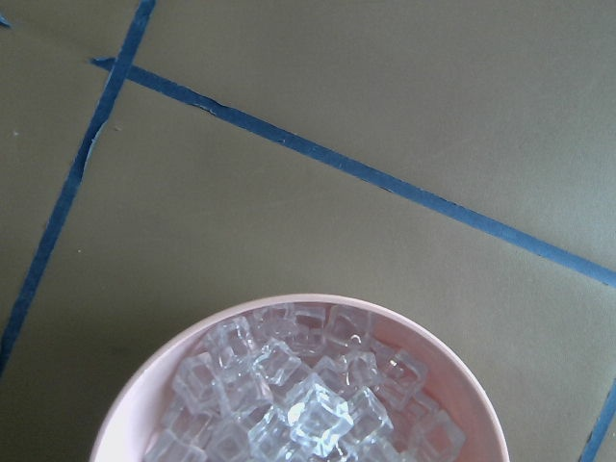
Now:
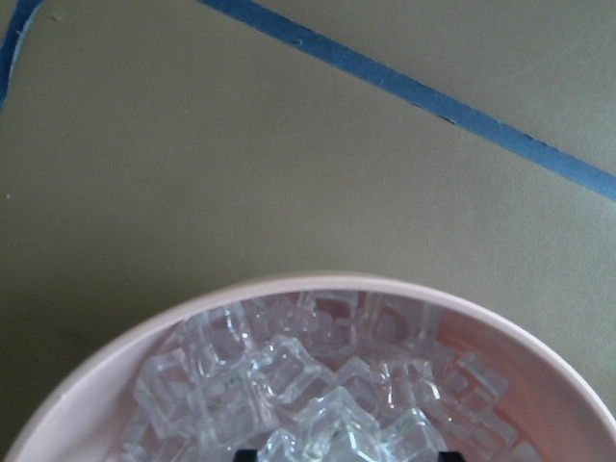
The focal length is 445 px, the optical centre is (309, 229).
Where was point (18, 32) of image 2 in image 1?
[92, 139]
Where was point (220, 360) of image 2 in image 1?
[234, 354]
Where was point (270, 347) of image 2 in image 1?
[267, 347]
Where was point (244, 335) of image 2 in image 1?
[249, 341]
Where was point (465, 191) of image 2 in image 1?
[401, 238]
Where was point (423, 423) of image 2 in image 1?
[369, 395]
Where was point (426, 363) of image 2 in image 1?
[372, 356]
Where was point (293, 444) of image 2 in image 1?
[283, 412]
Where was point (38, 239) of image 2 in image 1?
[100, 280]
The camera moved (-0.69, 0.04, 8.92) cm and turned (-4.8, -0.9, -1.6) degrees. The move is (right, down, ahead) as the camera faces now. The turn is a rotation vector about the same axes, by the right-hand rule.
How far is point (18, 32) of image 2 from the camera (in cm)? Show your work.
Same point in image 1: (92, 139)
Lens distortion: small
With the camera's turn undone = (92, 139) rotated by (4.8, 0.9, 1.6) degrees = (99, 94)
Disparity in x = 99 - 18 = 81 px
Pixels from centre = 99 - 309 = -210 px
Depth = (focal length * move right - pixels from centre * move ahead) / disparity = (445 * (-0.69) - (-210) * 8.92) / 81 = (-307.05 - (-1873.2)) / 81 = 1566.15 / 81 = 19.3 cm
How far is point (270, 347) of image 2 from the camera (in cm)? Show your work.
Same point in image 1: (267, 347)
Lens distortion: small
With the camera's turn undone = (267, 347) rotated by (4.8, 0.9, 1.6) degrees = (272, 307)
Disparity in y = 307 - 347 = -40 px
Pixels from centre = 307 - 229 = 78 px
Depth = (focal length * move down - pixels from centre * move ahead) / disparity = (445 * 0.04 - 78 * 8.92) / (-40) = (17.8 - 695.76) / (-40) = -677.96 / (-40) = 16.9 cm
